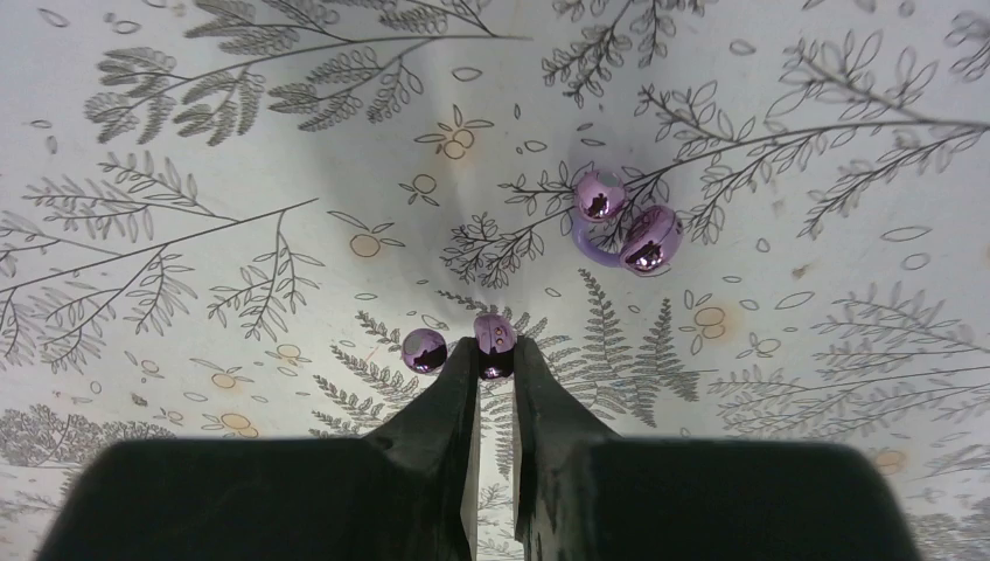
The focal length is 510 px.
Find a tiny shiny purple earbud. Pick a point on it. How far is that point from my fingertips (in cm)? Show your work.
Where the fingertips would meet: pixel (497, 348), depth ≈ 14.9 cm
Tiny shiny purple earbud: pixel (424, 345), depth ≈ 14.8 cm
Ahead = object depth − fingertip depth = 14.8 − 14.9 = -0.1 cm
Right of the fingertips ≈ -2.1 cm
Down from the fingertips ≈ -0.1 cm
Straight-line distance = √(ahead² + right² + down²) = √((-0.1)² + (-2.1)² + (-0.1)²) = 2.1 cm
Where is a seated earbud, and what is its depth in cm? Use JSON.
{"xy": [493, 327], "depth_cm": 14.1}
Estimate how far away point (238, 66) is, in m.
0.117
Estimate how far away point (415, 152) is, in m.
0.128
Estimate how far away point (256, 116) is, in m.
0.125
